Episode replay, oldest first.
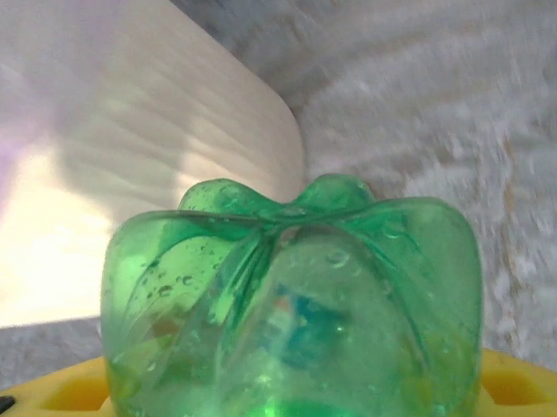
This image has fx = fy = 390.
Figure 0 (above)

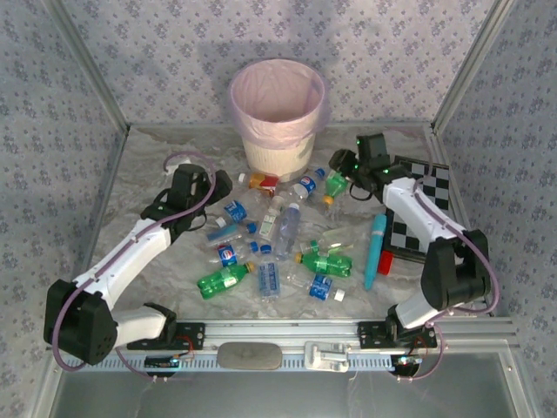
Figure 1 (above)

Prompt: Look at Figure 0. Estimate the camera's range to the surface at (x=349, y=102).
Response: The camera is 310 millimeters from the surface at (x=349, y=102).

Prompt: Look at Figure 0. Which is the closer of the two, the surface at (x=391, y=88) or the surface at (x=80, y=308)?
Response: The nearer one is the surface at (x=80, y=308).

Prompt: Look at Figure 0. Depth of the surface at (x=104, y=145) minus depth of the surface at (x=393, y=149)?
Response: Depth difference is -118 millimeters.

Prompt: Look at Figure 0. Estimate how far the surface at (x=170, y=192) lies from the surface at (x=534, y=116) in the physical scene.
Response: Roughly 219 millimeters.

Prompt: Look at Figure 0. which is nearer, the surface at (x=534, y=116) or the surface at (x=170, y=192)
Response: Should be the surface at (x=170, y=192).

